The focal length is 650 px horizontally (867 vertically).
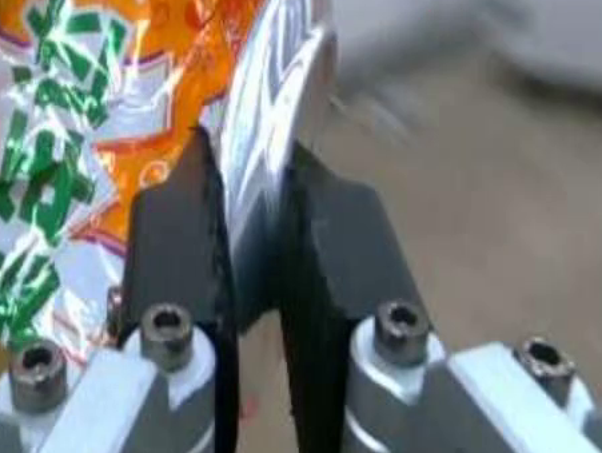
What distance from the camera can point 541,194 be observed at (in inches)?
35.36

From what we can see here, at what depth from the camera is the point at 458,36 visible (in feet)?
4.927

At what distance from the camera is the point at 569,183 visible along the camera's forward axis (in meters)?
0.905

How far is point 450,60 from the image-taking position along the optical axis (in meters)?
1.401

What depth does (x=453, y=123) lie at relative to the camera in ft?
3.721

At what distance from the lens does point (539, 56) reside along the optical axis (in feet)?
3.607

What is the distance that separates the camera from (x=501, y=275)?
2.521 feet

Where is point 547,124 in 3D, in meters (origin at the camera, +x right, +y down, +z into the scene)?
(0.372, -0.121, 1.065)

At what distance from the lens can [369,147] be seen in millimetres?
1113

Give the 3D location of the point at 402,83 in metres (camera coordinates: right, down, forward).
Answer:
(0.197, -0.219, 1.338)

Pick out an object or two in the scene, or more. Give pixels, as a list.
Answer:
- crushed orange can (76, 155)
